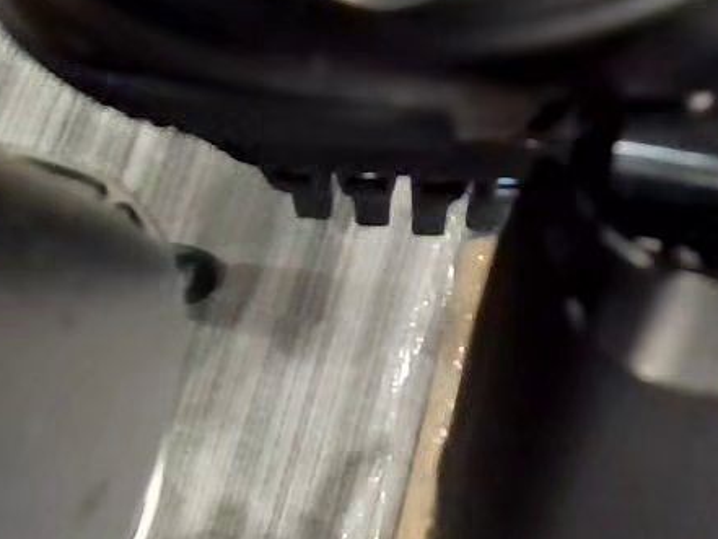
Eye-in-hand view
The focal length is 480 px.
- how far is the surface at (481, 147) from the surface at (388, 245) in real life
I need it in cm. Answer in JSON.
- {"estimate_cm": 53.9}
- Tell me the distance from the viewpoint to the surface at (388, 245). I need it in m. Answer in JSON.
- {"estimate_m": 0.599}
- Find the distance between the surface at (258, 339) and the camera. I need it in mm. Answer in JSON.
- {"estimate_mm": 572}
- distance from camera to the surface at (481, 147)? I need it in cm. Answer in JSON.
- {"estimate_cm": 6.0}
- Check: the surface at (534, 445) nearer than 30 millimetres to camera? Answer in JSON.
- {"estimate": false}
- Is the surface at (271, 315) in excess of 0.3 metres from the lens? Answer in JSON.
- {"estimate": true}
